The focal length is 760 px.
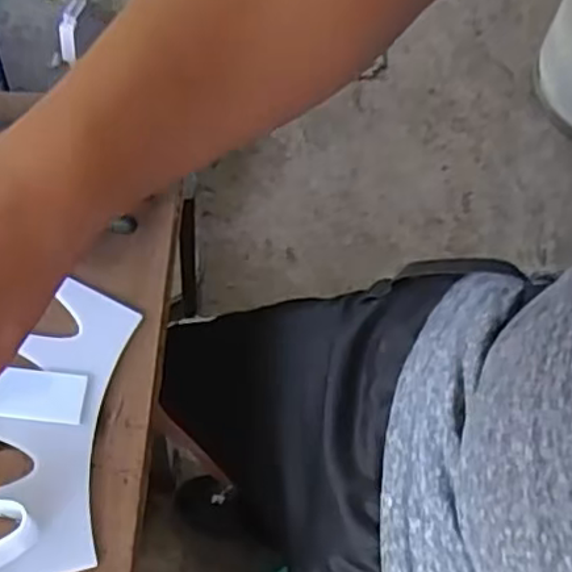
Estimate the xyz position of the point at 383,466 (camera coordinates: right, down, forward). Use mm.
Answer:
(60, 113, 482)

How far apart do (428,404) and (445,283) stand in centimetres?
10.3

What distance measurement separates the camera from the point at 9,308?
0.26 m

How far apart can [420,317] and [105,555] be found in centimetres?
26.7

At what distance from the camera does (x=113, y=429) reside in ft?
1.74

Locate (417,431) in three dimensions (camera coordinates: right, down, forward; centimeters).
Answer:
(7.8, 8.9, 47.3)

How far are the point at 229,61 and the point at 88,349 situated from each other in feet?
0.94

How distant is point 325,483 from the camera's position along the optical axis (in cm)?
49.8

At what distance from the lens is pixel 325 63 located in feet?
1.19

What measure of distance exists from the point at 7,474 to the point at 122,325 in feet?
0.46

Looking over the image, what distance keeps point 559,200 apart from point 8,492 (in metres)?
1.35

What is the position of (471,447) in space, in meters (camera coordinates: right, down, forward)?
(0.092, 0.083, 0.400)

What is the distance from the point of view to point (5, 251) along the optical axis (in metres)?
0.26

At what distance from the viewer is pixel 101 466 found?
1.678ft

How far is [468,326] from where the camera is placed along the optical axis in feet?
1.65

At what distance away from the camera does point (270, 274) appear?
1511 mm

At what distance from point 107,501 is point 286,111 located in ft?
0.95

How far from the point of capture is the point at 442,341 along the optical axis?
510 millimetres
